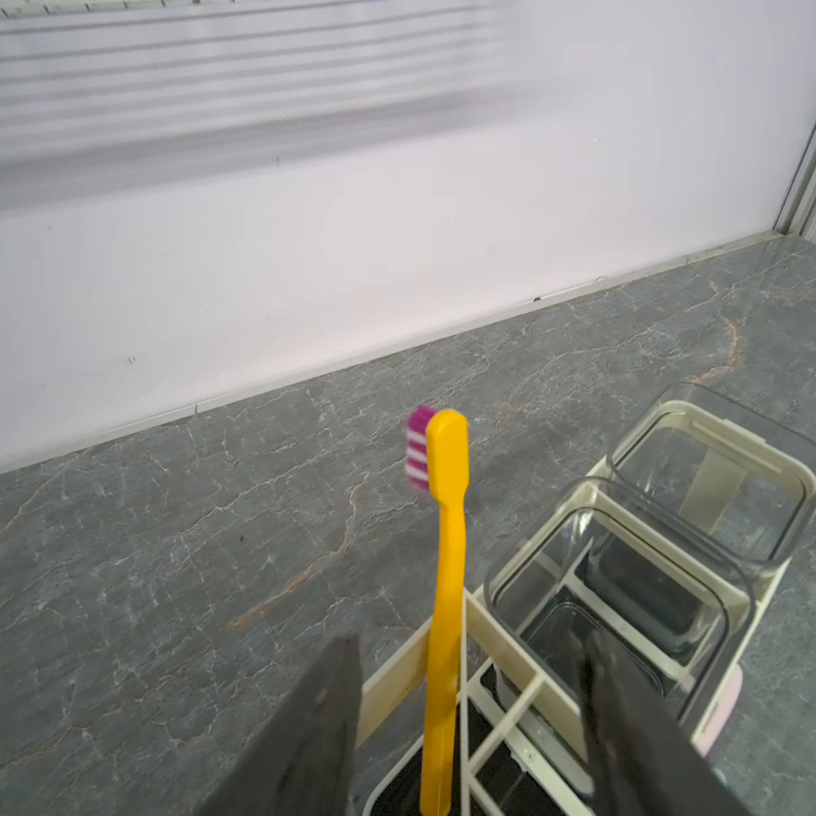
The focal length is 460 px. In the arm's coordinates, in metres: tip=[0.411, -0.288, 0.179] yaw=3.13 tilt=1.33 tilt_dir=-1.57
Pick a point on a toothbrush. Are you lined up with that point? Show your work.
Toothbrush: pixel (438, 432)
Where the gripper would land if lowered straight down: (465, 729)
Offset right in the image ≈ -0.005 m
Offset up in the image ≈ 0.047 m
Image right, in the arm's axes = (cos(yaw), sin(yaw)) = (cos(3.13), sin(3.13)) = (-1.000, 0.012)
Image up, in the arm's axes = (-sin(yaw), cos(yaw)) = (-0.012, -1.000)
Move = offset right × image right + offset up × image up = -0.005 × (-1.000, 0.012) + 0.047 × (-0.012, -1.000) = (0.004, -0.047) m
Target = tip + move = (0.411, -0.288) + (0.004, -0.047) = (0.415, -0.335) m
Length of the move = √(0.004² + (-0.047)²) = 0.047 m
Lined up (within 0.02 m)? 0.047 ≥ 0.02, so no
